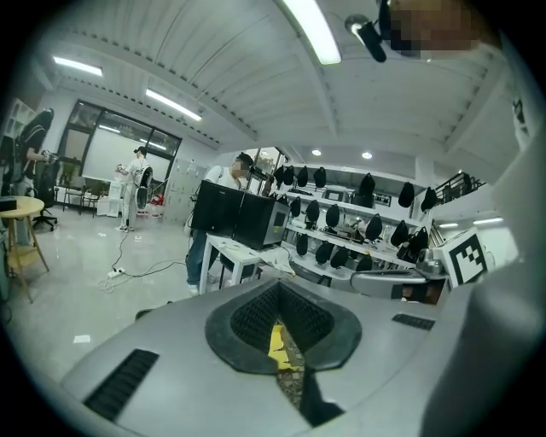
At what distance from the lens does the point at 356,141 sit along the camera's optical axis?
5.929 feet

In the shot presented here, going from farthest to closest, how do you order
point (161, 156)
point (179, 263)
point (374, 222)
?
1. point (161, 156)
2. point (179, 263)
3. point (374, 222)

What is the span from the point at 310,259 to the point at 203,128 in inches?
160.53

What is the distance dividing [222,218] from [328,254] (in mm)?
1142

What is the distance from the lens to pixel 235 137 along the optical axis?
3180 mm

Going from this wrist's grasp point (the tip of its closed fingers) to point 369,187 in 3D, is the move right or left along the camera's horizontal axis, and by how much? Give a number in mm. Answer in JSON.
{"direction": "right", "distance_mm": 972}

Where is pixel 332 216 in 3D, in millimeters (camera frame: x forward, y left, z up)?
(1289, -601, 5)

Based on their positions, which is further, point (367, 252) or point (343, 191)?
point (343, 191)

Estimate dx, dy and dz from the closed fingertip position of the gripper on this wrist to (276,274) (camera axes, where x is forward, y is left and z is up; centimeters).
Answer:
(173.6, -1.6, -81.9)

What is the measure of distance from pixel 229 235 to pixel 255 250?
308 mm

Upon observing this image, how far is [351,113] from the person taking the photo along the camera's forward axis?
1420mm

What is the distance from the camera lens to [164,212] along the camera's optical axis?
9.220 feet

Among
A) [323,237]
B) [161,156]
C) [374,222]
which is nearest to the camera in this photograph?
[374,222]

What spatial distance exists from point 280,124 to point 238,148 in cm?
165.2

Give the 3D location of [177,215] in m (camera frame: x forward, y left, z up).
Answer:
(3.042, 2.706, 0.037)

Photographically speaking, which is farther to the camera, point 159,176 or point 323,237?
point 159,176

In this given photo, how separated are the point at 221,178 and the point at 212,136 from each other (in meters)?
3.211

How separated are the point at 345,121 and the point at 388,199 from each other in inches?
241.48

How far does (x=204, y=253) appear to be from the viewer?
1.170m

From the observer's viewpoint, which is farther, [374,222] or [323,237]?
[323,237]

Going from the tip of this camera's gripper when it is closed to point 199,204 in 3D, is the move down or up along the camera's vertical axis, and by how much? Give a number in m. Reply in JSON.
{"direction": "up", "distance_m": 0.165}

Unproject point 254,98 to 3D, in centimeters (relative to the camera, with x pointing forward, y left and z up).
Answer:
(166.7, 34.1, 196.0)

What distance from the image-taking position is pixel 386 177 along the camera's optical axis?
108.7cm

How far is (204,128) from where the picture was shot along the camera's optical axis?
2.864 metres

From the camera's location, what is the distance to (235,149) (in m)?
3.473

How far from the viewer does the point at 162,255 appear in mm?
1552

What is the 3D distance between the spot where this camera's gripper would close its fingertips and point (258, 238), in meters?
0.985
